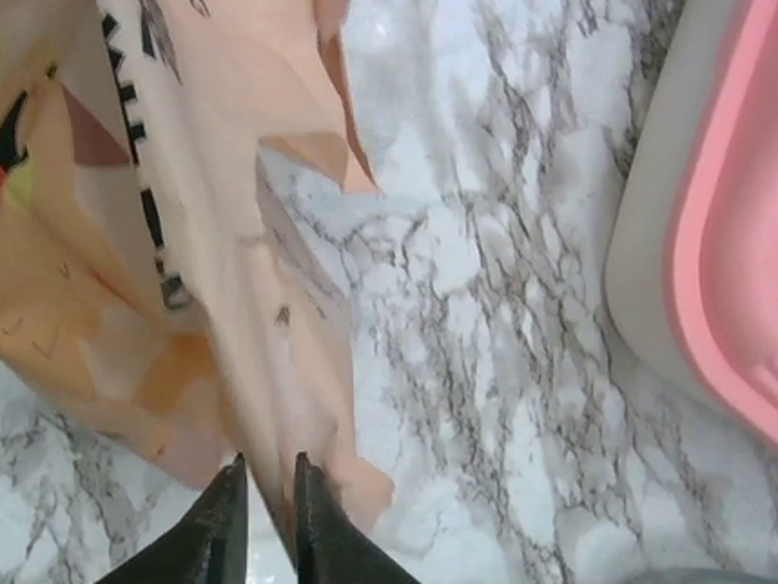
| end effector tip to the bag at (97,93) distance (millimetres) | 99 |
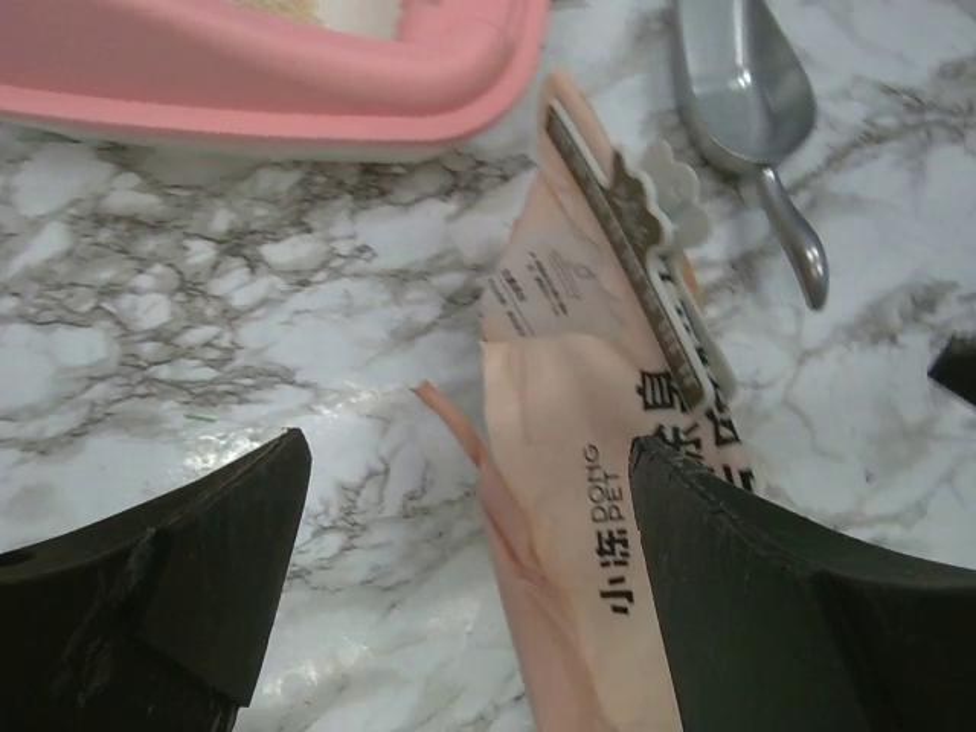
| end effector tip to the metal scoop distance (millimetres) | 379 |
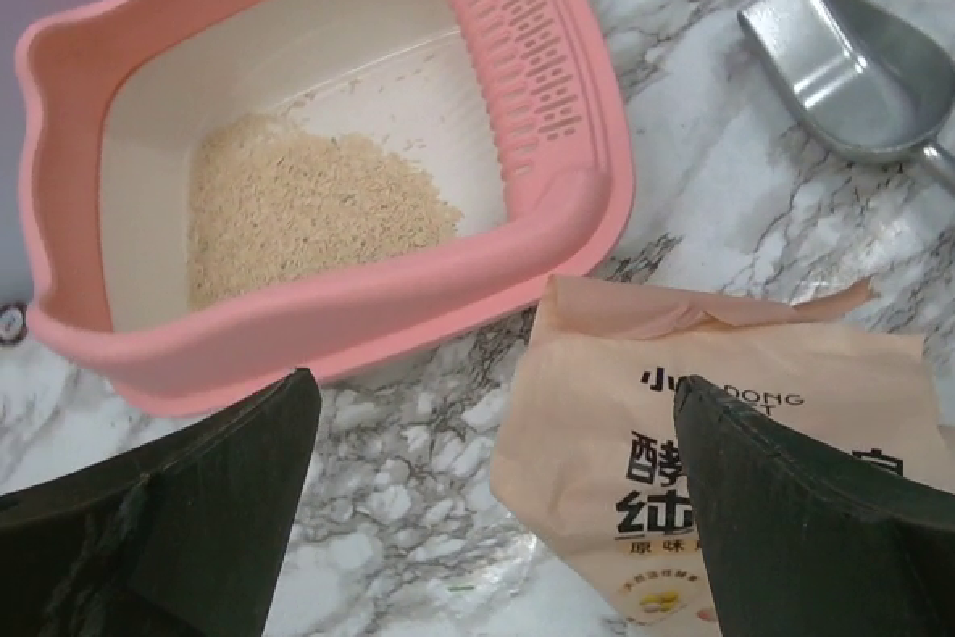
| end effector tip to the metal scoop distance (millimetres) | 373 |
